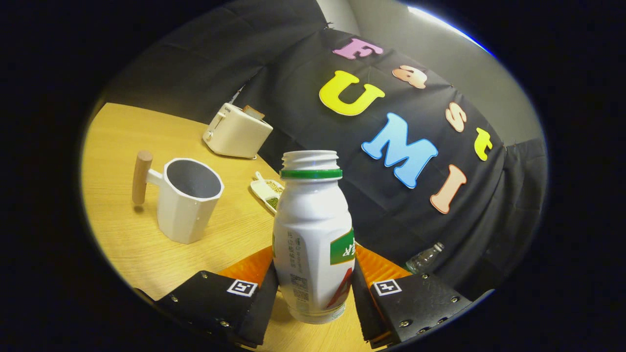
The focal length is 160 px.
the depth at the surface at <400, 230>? roughly 67.8cm
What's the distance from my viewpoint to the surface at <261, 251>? roughly 12.1cm
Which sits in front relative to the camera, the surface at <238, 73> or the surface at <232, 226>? the surface at <232, 226>
